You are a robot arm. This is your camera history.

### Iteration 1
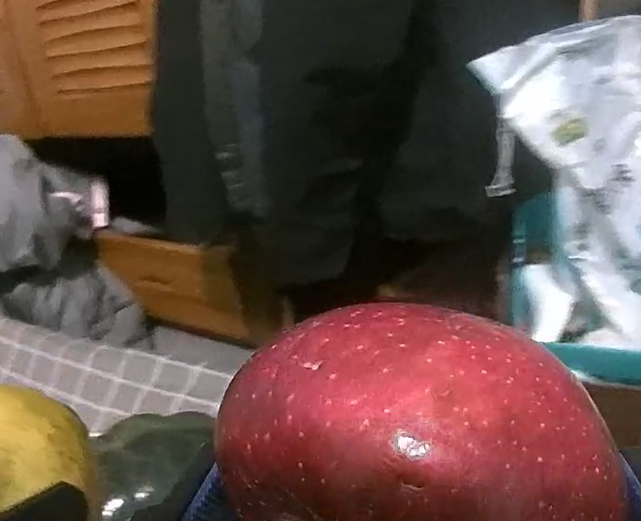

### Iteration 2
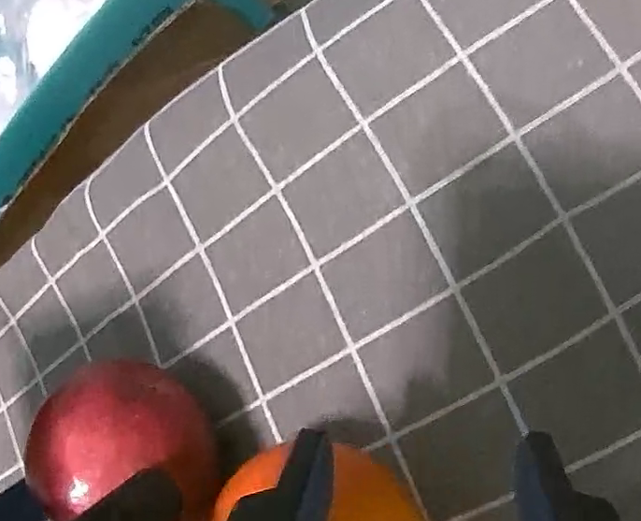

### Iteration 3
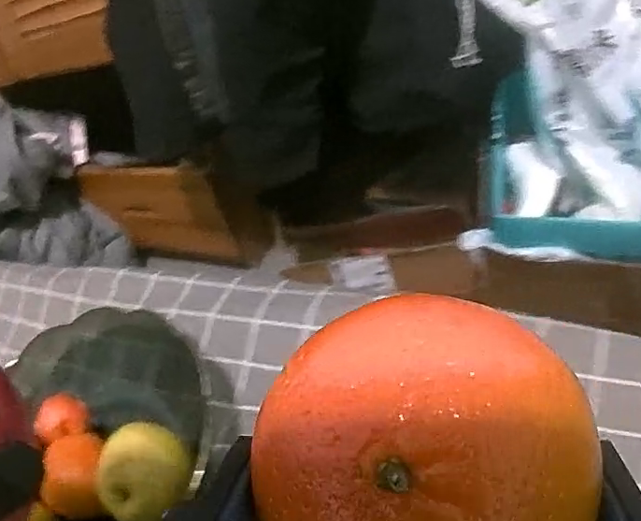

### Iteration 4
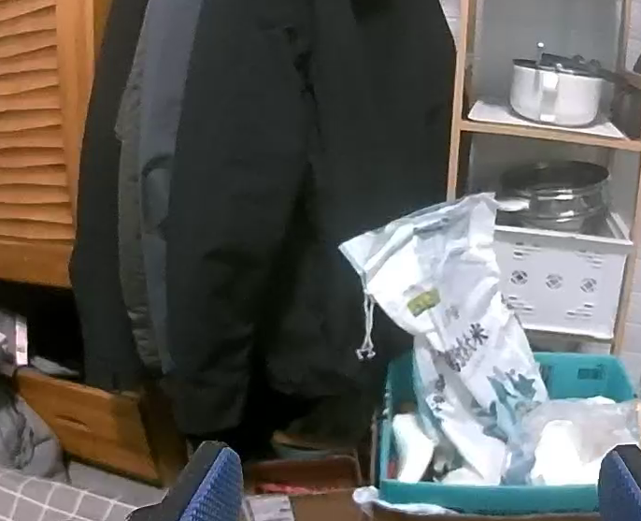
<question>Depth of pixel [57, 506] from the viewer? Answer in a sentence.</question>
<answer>It's about 54.9cm away.</answer>
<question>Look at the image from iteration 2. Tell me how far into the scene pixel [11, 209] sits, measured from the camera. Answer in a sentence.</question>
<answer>I'd estimate 44.0cm.</answer>
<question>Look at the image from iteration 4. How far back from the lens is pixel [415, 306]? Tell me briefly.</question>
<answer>About 64.8cm from the camera.</answer>
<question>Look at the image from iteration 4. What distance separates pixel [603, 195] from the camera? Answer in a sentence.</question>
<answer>It's 88.2cm away.</answer>
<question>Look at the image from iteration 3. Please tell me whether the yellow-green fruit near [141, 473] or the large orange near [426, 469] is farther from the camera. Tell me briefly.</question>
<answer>the yellow-green fruit</answer>
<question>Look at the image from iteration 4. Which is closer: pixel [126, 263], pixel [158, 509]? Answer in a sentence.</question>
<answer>The closer one is pixel [158, 509].</answer>
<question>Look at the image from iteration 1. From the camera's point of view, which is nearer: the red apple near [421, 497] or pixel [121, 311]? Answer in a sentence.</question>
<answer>The red apple near [421, 497] is closer to the camera.</answer>
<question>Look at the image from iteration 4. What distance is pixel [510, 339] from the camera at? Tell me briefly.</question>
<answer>Looks like 75.9cm.</answer>
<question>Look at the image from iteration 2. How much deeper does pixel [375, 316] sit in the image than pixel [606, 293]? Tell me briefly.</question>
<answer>Approximately 4.2cm.</answer>
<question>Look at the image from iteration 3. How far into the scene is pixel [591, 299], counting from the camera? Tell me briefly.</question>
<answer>Roughly 51.9cm.</answer>
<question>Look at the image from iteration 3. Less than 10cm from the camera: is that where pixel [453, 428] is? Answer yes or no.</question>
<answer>yes</answer>
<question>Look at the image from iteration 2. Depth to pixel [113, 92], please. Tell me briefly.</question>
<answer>Depth: 41.7cm.</answer>
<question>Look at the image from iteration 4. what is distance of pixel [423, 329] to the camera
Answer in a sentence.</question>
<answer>Pixel [423, 329] sits about 64.8cm away.</answer>
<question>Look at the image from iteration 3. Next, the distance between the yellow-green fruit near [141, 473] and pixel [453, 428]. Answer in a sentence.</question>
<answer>My estimate is 26.7cm.</answer>
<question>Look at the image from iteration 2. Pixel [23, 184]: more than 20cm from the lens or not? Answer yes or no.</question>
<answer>yes</answer>
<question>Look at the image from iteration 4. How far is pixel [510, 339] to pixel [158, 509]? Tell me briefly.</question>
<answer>Best guess: 73.1cm.</answer>
